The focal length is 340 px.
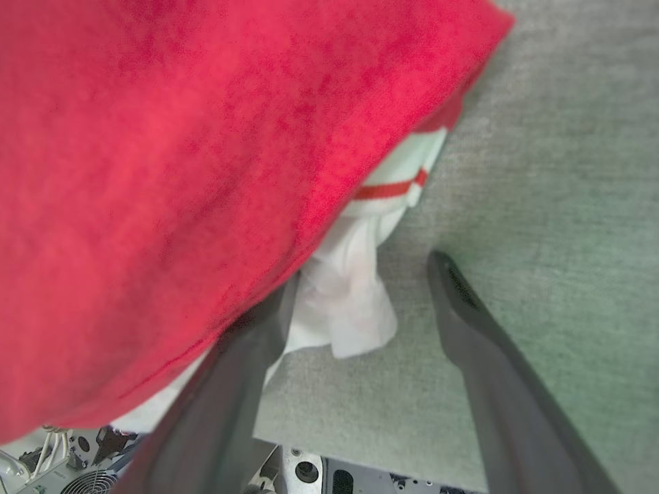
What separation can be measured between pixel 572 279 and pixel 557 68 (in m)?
0.059

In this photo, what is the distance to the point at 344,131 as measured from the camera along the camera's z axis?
0.276 feet

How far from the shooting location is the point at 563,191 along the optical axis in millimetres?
88

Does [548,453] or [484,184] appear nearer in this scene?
[548,453]

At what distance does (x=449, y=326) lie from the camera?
8.4 centimetres

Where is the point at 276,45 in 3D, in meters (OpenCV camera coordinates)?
(-0.012, -0.045, 0.075)

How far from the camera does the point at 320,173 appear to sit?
86 millimetres

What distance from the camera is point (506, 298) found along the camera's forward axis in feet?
0.334

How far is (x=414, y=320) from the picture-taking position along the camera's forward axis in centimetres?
11.5

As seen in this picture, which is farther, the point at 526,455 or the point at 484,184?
the point at 484,184

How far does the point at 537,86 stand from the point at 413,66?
38mm

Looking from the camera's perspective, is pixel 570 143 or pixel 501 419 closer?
pixel 501 419

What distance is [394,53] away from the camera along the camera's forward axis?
77mm

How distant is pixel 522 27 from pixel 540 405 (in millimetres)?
93

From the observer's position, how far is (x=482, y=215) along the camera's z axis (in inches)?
3.93

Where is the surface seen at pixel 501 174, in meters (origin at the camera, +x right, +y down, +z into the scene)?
(0.051, -0.022, 0.095)

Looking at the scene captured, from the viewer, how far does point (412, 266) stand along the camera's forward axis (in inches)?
4.42

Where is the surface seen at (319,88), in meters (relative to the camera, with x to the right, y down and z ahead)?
(-0.002, -0.038, 0.081)

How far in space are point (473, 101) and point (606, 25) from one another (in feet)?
0.117

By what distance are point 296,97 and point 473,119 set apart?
0.171 feet
